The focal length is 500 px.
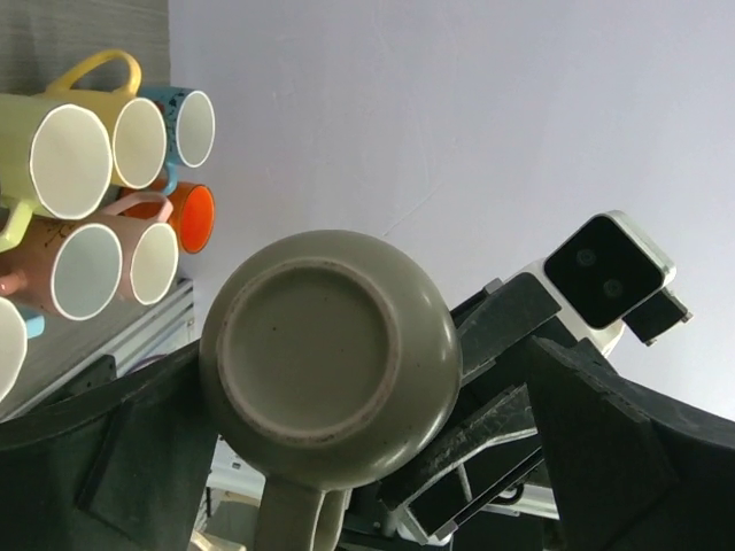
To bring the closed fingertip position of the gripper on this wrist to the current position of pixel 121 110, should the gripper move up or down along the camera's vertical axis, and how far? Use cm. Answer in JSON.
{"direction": "up", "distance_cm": 15.7}

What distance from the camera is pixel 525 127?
0.641 metres

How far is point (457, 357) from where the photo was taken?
0.111 metres

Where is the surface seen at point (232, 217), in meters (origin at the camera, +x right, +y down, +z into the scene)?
(-0.203, -0.088, 0.760)

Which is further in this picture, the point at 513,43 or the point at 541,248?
the point at 541,248

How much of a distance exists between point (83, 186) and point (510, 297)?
0.343m

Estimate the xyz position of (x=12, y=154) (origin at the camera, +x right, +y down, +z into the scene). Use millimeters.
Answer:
(-230, -78, 327)

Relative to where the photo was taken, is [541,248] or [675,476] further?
[541,248]

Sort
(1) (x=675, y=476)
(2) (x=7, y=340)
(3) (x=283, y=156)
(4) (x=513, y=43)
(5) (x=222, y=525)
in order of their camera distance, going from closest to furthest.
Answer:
(1) (x=675, y=476) < (2) (x=7, y=340) < (4) (x=513, y=43) < (3) (x=283, y=156) < (5) (x=222, y=525)

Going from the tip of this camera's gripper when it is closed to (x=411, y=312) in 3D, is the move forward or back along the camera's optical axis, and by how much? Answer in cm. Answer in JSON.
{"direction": "back", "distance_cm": 4.6}

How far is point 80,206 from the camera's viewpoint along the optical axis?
385mm

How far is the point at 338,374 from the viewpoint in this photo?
10.0 cm

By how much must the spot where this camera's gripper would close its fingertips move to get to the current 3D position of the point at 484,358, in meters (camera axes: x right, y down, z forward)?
(0.039, 0.011, 0.028)

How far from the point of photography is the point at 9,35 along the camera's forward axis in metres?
0.423

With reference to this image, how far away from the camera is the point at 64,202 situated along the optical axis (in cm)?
37.1

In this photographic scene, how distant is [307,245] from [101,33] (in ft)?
1.800

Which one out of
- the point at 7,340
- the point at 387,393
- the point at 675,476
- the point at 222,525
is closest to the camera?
the point at 675,476

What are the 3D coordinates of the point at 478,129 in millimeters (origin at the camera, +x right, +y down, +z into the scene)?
(147, -193, 652)

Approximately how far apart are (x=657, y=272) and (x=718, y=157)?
53.9 cm

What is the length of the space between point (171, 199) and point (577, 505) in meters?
0.566

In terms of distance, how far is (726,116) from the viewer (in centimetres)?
59.3

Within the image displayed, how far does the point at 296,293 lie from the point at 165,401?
35 mm

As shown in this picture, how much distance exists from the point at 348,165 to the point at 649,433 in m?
0.652

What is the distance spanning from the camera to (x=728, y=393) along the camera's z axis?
73.2 cm

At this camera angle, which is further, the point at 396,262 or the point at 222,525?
the point at 222,525

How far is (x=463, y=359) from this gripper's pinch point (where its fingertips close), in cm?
3.8

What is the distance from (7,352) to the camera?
34.3 cm
